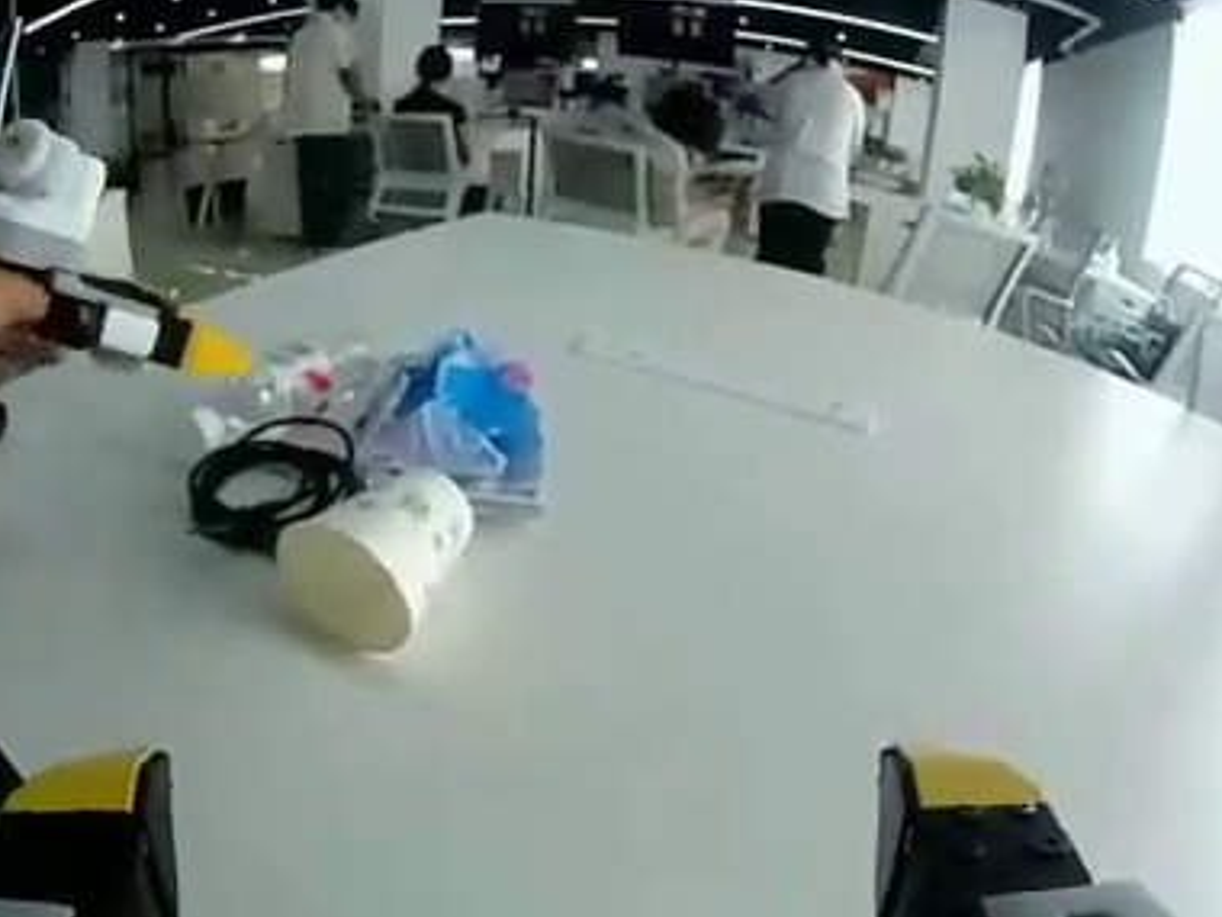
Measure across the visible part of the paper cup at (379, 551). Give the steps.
True span ~ 5.9 cm
Opposite edges: (319, 515), (432, 583)
Apparent span = sqrt((432 - 319)**2 + (583 - 515)**2) = 132 px
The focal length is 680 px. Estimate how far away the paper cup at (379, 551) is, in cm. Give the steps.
Distance from the camera = focal length * true span / apparent span = 680 * 5.9 / 132 = 30.4 cm
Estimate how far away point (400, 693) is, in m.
0.29
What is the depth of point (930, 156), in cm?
421.4
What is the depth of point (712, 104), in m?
2.02
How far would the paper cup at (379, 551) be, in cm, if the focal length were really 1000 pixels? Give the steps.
Distance from the camera = focal length * true span / apparent span = 1000 * 5.9 / 132 = 44.7 cm
